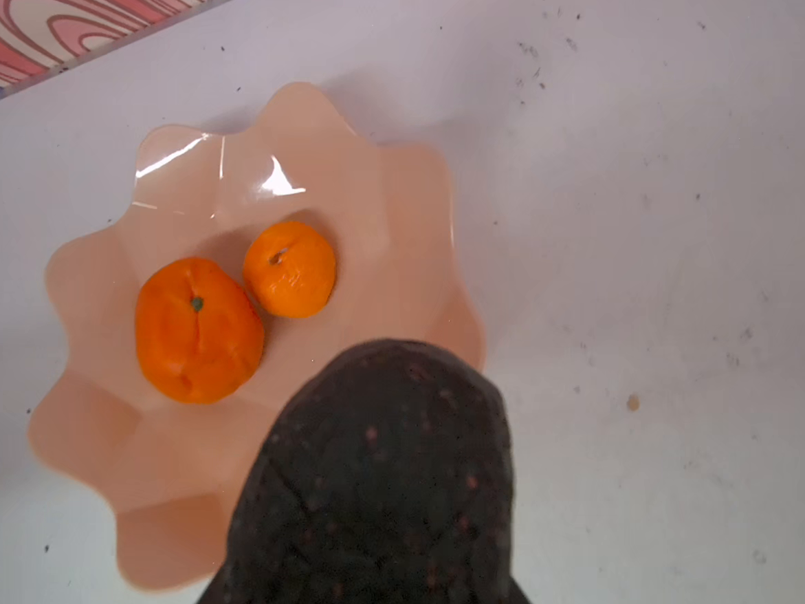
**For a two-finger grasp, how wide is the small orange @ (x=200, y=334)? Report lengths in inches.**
~2.8 in.

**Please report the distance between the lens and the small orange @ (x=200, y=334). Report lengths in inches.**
~9.6 in.

